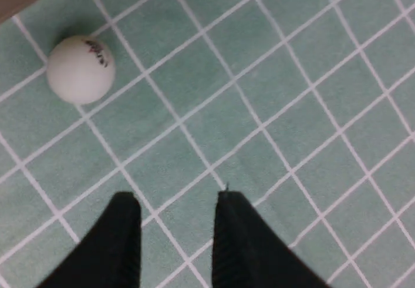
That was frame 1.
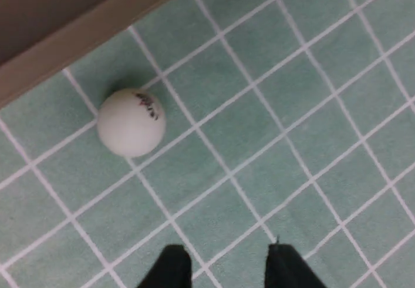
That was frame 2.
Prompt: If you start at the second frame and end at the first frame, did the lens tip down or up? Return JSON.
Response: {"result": "down"}

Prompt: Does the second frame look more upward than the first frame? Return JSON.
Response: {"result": "yes"}

